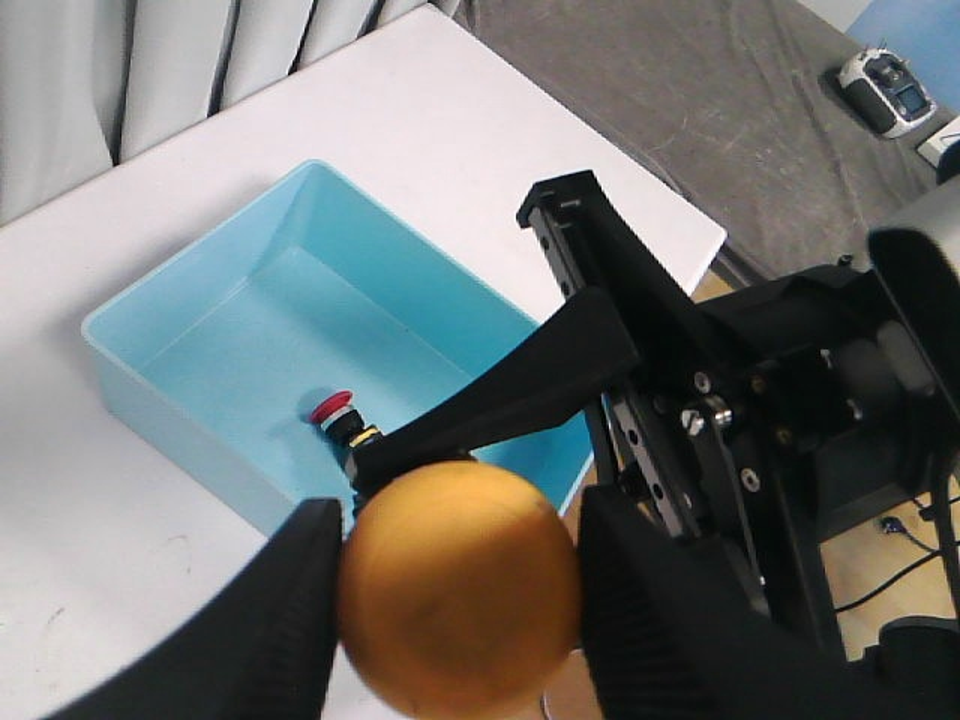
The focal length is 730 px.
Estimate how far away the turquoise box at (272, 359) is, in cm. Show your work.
Actual size ≈ 24.2 cm
Endpoints: (172, 458), (408, 228)
Size in the image = √((408 − 172)² + (458 − 228)²) = 330 px
Depth = focal length × actual size ÷ size in the image = 730 × 24.2 ÷ 330 = 53.5 cm
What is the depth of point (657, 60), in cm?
111.7
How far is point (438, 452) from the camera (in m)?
0.158
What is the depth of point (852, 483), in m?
0.163
